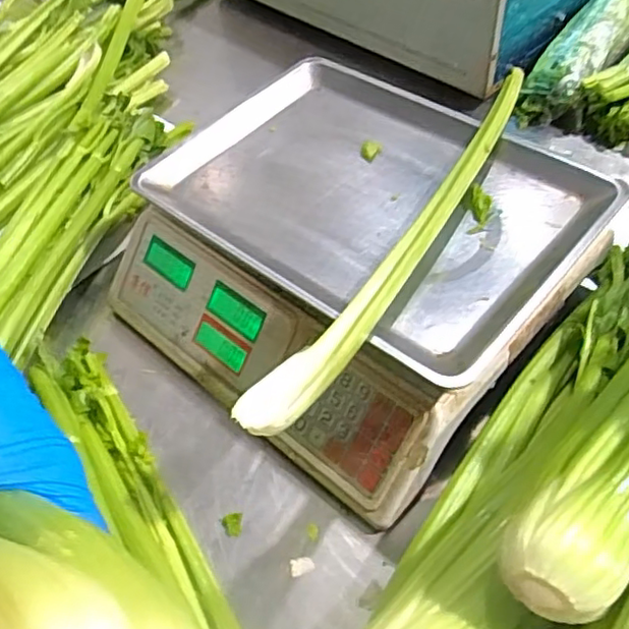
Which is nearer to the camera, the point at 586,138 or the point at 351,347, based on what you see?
the point at 351,347

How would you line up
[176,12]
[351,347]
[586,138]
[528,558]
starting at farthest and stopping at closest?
1. [176,12]
2. [586,138]
3. [351,347]
4. [528,558]

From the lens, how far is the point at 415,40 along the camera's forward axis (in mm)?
797

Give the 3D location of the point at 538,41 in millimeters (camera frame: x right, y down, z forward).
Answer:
(260, -316, 780)

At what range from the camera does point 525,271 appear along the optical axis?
48.9cm

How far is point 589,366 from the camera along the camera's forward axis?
486mm

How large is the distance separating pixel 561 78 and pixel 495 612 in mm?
584

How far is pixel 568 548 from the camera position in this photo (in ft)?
1.078

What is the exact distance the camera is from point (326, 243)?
0.538m

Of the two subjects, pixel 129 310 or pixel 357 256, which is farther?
pixel 129 310

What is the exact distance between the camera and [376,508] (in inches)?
18.79

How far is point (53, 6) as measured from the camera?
2.965 feet

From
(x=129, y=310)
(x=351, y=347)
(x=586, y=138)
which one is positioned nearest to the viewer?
(x=351, y=347)

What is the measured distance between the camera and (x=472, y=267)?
1.661 feet

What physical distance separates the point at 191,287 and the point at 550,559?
1.178 feet

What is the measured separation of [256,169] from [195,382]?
19.6 cm

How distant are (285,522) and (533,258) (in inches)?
10.60

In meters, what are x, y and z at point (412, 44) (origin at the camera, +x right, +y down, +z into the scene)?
(0.117, -0.322, 0.802)

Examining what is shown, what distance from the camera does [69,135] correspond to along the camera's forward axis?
2.346ft

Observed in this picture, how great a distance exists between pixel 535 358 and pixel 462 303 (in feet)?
0.258

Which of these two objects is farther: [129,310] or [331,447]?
[129,310]

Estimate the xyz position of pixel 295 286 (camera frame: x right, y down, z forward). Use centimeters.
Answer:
(-1.4, -2.0, 49.2)

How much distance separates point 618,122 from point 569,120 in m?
0.050
